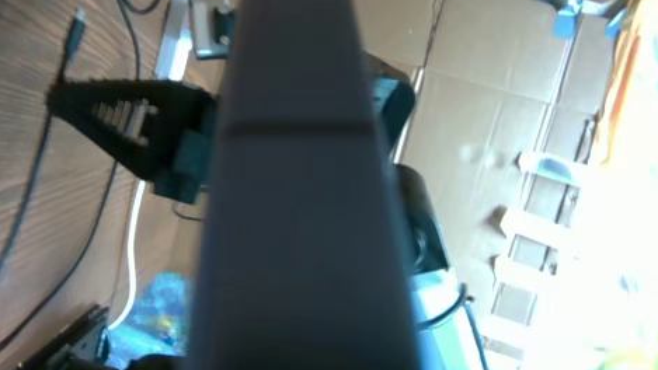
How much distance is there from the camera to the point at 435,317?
1.161ft

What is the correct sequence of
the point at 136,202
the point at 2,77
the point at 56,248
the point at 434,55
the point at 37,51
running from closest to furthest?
the point at 2,77 → the point at 37,51 → the point at 56,248 → the point at 136,202 → the point at 434,55

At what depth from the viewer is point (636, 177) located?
1105mm

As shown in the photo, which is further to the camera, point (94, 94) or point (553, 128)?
point (553, 128)

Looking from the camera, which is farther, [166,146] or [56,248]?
[56,248]

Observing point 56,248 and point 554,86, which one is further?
point 554,86

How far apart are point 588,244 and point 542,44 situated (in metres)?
0.479

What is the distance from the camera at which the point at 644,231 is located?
112.8cm

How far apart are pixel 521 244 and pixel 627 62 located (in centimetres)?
47.2

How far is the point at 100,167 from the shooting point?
0.506 meters

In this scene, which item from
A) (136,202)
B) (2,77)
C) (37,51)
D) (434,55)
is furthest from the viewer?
(434,55)

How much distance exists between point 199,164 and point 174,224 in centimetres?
75.4

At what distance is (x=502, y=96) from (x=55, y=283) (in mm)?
951

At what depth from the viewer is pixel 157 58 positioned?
1.930ft

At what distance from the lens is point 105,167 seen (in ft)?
1.706

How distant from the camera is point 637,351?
1171 millimetres

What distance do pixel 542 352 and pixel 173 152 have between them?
1139mm

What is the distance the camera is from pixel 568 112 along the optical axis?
1071 millimetres

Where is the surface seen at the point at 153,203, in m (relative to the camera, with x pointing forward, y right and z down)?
(0.764, -0.302, 0.033)

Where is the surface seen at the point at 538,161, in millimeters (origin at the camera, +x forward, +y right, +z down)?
(1082, 476, -55)

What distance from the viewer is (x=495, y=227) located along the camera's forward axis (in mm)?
1095

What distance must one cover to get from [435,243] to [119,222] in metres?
0.472

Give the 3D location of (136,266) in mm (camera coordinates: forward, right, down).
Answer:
(763, -330, 141)
